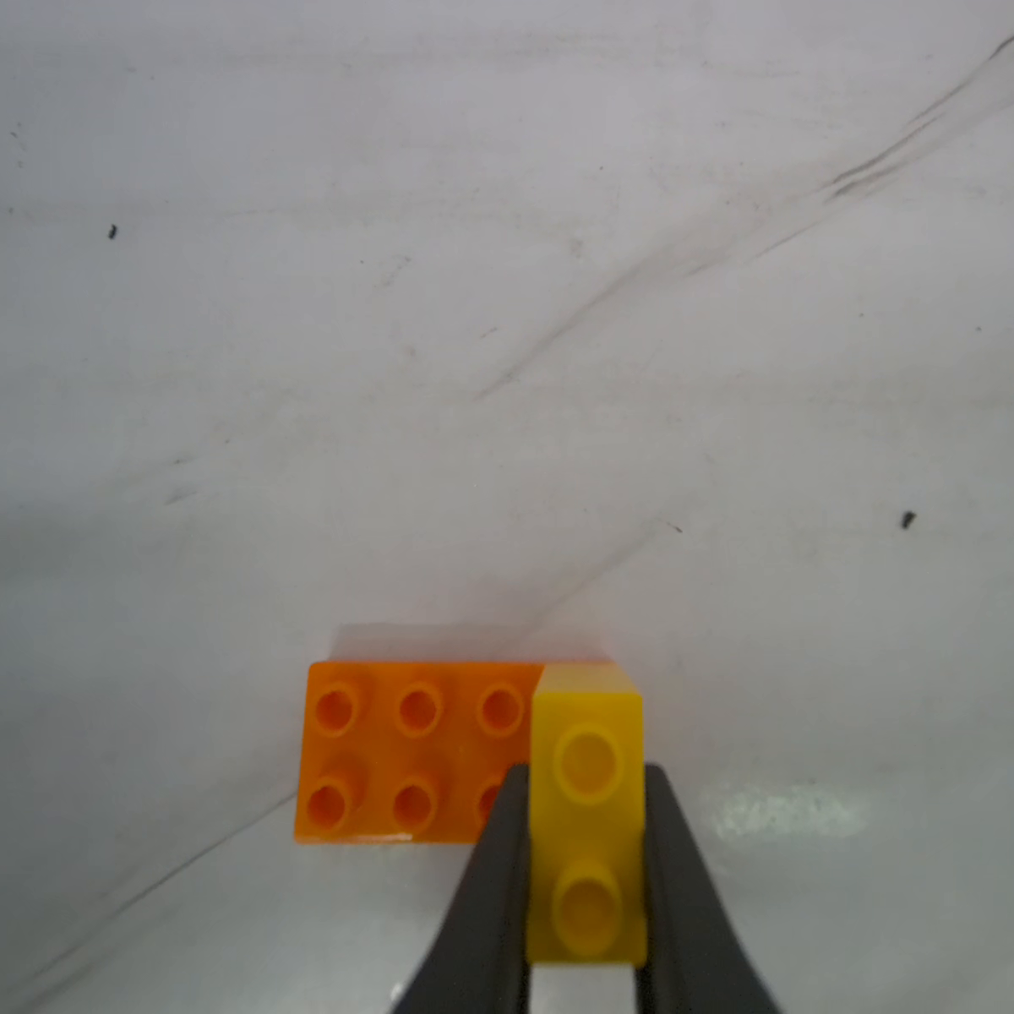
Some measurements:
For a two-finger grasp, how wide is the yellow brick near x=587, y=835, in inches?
0.6in
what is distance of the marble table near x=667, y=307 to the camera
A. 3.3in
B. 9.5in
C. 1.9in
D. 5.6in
D. 5.6in
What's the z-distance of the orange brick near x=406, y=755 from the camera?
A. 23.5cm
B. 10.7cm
B. 10.7cm
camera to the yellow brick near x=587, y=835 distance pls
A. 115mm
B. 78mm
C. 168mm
B. 78mm
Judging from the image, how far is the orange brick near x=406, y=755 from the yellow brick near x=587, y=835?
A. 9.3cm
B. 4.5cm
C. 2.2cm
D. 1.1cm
B. 4.5cm
